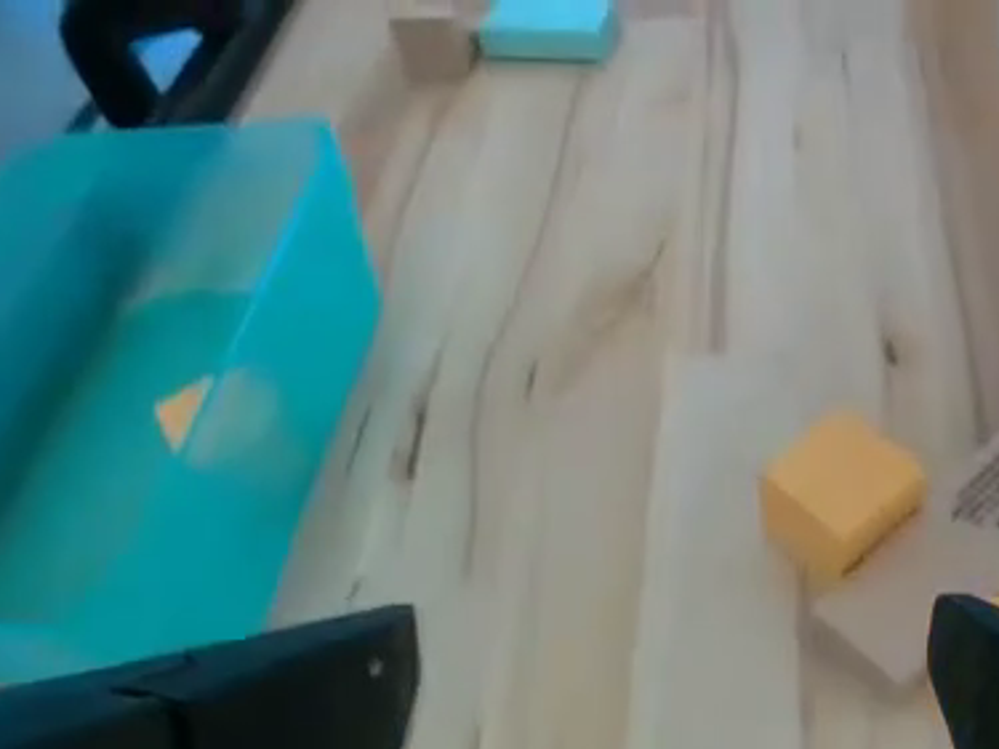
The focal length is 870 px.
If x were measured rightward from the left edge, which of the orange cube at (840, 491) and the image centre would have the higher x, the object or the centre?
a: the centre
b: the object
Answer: b
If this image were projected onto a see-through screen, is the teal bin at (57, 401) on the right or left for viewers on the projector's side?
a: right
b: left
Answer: b
